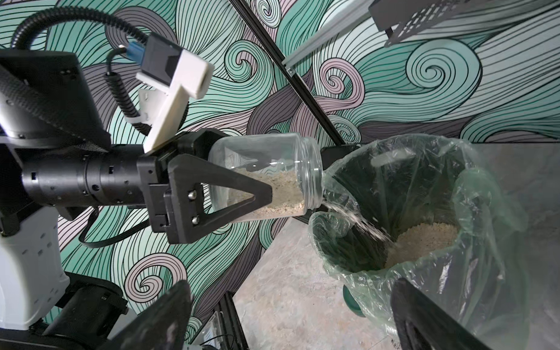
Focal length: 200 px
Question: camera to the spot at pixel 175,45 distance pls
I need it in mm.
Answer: 162mm

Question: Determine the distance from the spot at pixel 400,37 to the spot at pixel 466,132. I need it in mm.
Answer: 341mm

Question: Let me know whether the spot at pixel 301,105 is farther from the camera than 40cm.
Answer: yes

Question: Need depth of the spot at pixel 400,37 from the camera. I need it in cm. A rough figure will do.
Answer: 30cm

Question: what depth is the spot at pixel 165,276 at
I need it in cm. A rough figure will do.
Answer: 69cm

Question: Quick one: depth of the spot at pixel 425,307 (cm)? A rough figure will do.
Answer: 7cm

